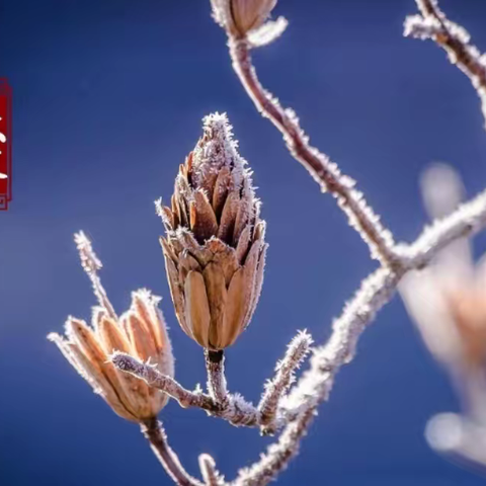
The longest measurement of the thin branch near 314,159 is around 6.8 centimetres.
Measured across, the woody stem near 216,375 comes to 0.4 centimetres.
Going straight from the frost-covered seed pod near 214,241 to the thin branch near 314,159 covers 3.2 centimetres.
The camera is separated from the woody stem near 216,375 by 32.1 centimetres.
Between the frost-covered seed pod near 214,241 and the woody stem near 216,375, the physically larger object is the frost-covered seed pod.
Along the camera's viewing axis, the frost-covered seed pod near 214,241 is 29.8 centimetres out.
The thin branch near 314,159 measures 0.5 centimetres across.
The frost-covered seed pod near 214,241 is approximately 2.6 centimetres in width.
